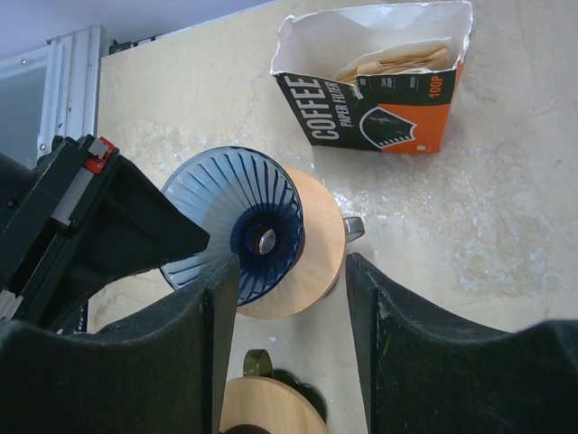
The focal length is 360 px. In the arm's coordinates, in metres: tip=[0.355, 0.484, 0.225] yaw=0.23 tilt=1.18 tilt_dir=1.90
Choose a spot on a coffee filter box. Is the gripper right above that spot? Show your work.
Coffee filter box: at (366, 76)
Spot straight below the gripper: (330, 284)
Offset right in the picture ≈ 0.035 m
Offset up in the picture ≈ 0.140 m
Picture right, in the arm's axes = (cos(yaw), sin(yaw)) = (cos(0.23), sin(0.23)) = (0.974, 0.228)
Picture up, in the arm's axes = (-sin(yaw), cos(yaw)) = (-0.228, 0.974)
Move = offset right × picture right + offset up × picture up = 0.035 × (0.974, 0.228) + 0.140 × (-0.228, 0.974) = (0.002, 0.144) m
New position = tip + move = (0.355, 0.484) + (0.002, 0.144) = (0.357, 0.628) m
Distance to move = √(0.002² + 0.144²) = 0.144 m
Lined up (within 0.02 m)? 0.144 ≥ 0.02, so no
